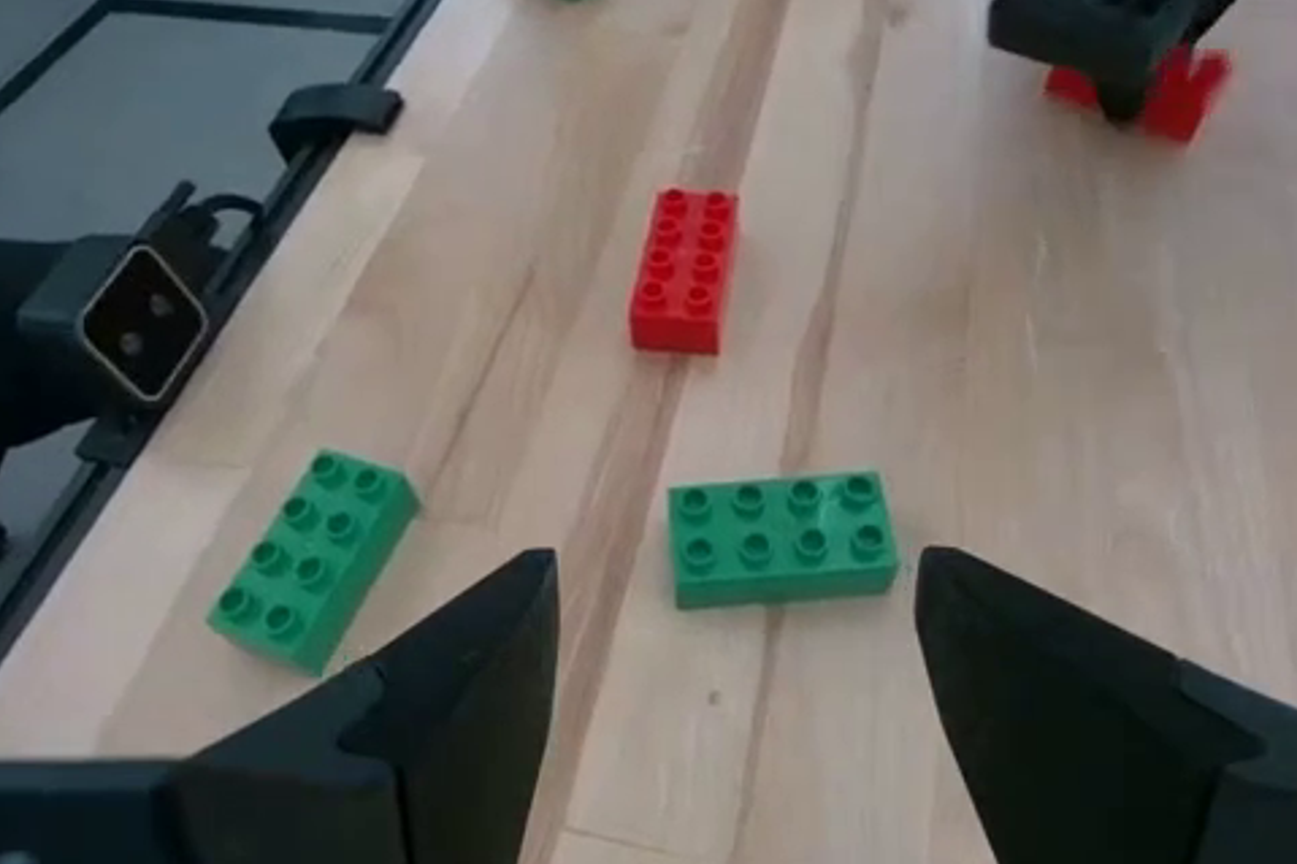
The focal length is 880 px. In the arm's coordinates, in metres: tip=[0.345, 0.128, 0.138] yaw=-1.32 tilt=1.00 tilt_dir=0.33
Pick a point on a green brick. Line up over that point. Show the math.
Green brick: at (783, 540)
Going straight down, the gripper lands at: (758, 835)
Gap right in the image: about 0.013 m
Gap up in the image: about 0.073 m
Image right, in the arm's axes = (cos(yaw), sin(yaw)) = (cos(-1.32), sin(-1.32)) = (0.248, -0.969)
Image up, in the arm's axes = (-sin(yaw), cos(yaw)) = (0.969, 0.248)
Move = gap right * image right + gap up * image up = 0.013 * (0.248, -0.969) + 0.073 * (0.969, 0.248) = (0.074, 0.006) m
New position = tip + move = (0.345, 0.128) + (0.074, 0.006) = (0.419, 0.134) m
Length of the move = sqrt(0.074^2 + 0.006^2) = 0.074 m
Lined up to begin with (within 0.02 m)? 0.074 >= 0.02, so no
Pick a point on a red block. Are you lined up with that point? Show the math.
Red block: at (680, 277)
Going straight down, the gripper lands at: (758, 835)
Gap right in the image: about -0.014 m
Gap up in the image: about 0.179 m
Image right, in the arm's axes = (cos(yaw), sin(yaw)) = (cos(-1.32), sin(-1.32)) = (0.248, -0.969)
Image up, in the arm's axes = (-sin(yaw), cos(yaw)) = (0.969, 0.248)
Move = gap right * image right + gap up * image up = -0.014 * (0.248, -0.969) + 0.179 * (0.969, 0.248) = (0.170, 0.058) m
New position = tip + move = (0.345, 0.128) + (0.170, 0.058) = (0.515, 0.186) m
Length of the move = sqrt(0.170^2 + 0.058^2) = 0.180 m
Lined up (within 0.02 m)? 0.180 >= 0.02, so no
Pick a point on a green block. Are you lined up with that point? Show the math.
Green block: at (282, 613)
Going straight down, the gripper lands at: (758, 835)
Gap right in the image: about -0.131 m
Gap up in the image: about 0.056 m
Image right, in the arm's axes = (cos(yaw), sin(yaw)) = (cos(-1.32), sin(-1.32)) = (0.248, -0.969)
Image up, in the arm's axes = (-sin(yaw), cos(yaw)) = (0.969, 0.248)
Move = gap right * image right + gap up * image up = -0.131 * (0.248, -0.969) + 0.056 * (0.969, 0.248) = (0.022, 0.141) m
New position = tip + move = (0.345, 0.128) + (0.022, 0.141) = (0.367, 0.269) m
Length of the move = sqrt(0.022^2 + 0.141^2) = 0.143 m
Lined up (within 0.02 m)? 0.143 >= 0.02, so no
